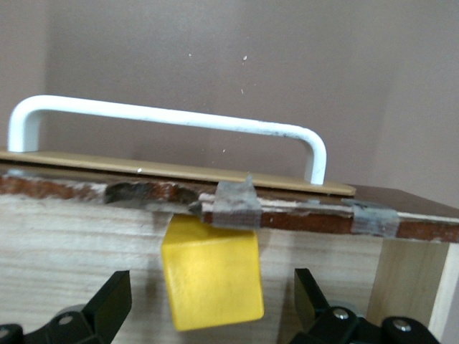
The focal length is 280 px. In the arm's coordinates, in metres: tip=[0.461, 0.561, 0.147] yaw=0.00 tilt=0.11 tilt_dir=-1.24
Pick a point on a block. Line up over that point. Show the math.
Block: at (211, 271)
Spot straight below the gripper: (213, 274)
Gap right in the image ≈ 0.000 m
Gap up in the image ≈ 0.016 m
Image right, in the arm's axes = (cos(yaw), sin(yaw)) = (cos(0.00), sin(0.00)) = (1.000, 0.000)
Image up, in the arm's axes = (-sin(yaw), cos(yaw)) = (0.000, 1.000)
Move = gap right × image right + gap up × image up = 0.000 × (1.000, 0.000) + 0.016 × (0.000, 1.000) = (0.000, 0.016) m
Target = tip + move = (0.461, 0.561) + (0.000, 0.016) = (0.461, 0.577) m
Length of the move = √(0.000² + 0.016²) = 0.016 m
Lined up to begin with (within 0.02 m)? 0.016 < 0.02, so yes
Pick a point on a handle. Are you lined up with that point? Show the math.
Handle: at (168, 117)
Spot straight below the gripper: (213, 274)
Gap right in the image ≈ -0.020 m
Gap up in the image ≈ 0.091 m
Image right, in the arm's axes = (cos(yaw), sin(yaw)) = (cos(0.00), sin(0.00)) = (1.000, 0.000)
Image up, in the arm's axes = (-sin(yaw), cos(yaw)) = (0.000, 1.000)
Move = gap right × image right + gap up × image up = -0.020 × (1.000, 0.000) + 0.091 × (0.000, 1.000) = (-0.020, 0.091) m
Target = tip + move = (0.461, 0.561) + (-0.020, 0.091) = (0.441, 0.652) m
Length of the move = √((-0.020)² + 0.091²) = 0.093 m
Lined up (within 0.02 m)? 0.093 ≥ 0.02, so no
